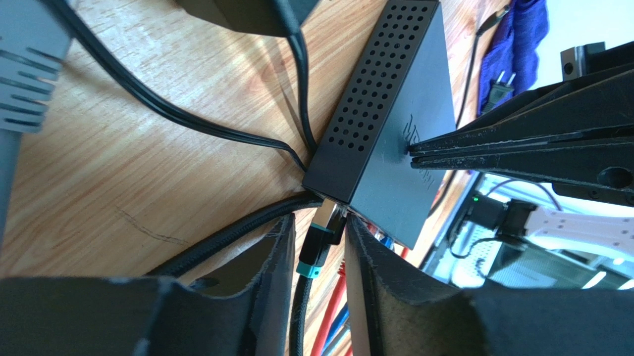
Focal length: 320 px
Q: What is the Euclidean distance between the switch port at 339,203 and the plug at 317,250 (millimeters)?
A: Straight line: 23 mm.
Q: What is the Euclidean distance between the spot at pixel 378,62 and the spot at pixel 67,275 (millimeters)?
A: Straight line: 134 mm.
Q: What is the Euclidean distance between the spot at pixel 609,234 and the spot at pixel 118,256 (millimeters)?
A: Straight line: 563 mm.
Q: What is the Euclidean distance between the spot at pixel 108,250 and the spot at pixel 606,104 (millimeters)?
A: Straight line: 171 mm.
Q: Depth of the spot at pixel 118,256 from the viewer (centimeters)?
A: Estimated at 9.1 cm.
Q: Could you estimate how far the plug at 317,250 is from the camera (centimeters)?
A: 13.9 cm.
